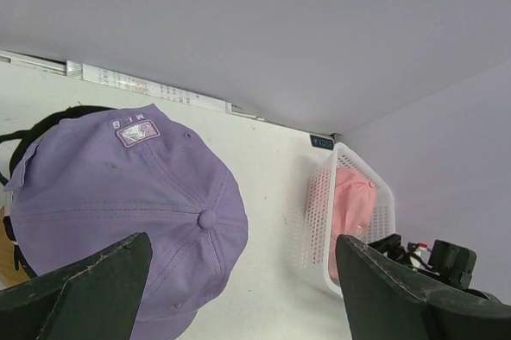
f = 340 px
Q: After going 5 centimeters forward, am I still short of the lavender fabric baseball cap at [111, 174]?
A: yes
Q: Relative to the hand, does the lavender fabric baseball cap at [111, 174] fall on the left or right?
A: left
